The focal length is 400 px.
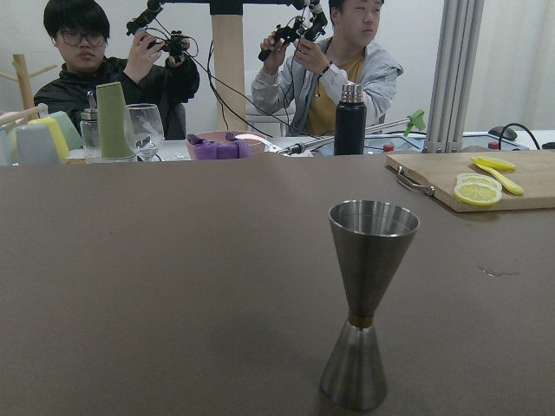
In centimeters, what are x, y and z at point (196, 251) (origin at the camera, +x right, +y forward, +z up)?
(-8.6, 42.6, -4.4)

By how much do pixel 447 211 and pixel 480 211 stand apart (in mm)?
42

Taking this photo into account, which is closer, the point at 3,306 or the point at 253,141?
the point at 3,306

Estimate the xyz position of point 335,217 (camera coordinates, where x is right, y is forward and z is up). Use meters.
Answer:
(0.032, 0.225, -0.004)

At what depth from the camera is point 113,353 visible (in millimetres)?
284

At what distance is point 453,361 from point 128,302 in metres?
0.26

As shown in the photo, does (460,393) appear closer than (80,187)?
Yes

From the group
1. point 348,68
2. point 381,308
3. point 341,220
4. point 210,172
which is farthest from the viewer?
point 348,68

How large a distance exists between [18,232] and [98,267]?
5.88 inches

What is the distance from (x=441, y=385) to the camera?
0.844 ft

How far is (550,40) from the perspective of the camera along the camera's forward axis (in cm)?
227.2

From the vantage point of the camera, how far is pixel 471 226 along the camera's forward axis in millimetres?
484

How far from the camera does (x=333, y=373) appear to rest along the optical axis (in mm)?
246

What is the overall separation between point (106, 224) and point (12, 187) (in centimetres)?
23.8

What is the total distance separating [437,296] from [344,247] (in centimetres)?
18.4

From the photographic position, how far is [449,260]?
0.41 meters

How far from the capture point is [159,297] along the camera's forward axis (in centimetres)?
34.8

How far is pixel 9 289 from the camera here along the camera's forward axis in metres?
0.36

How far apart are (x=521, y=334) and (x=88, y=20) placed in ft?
4.93

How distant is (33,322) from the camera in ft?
1.03

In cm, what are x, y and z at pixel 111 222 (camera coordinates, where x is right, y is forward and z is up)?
(-20.4, 49.5, -1.5)

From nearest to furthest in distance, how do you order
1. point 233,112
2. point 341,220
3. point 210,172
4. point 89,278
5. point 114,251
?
1. point 341,220
2. point 89,278
3. point 114,251
4. point 210,172
5. point 233,112

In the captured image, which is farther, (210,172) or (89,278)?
(210,172)
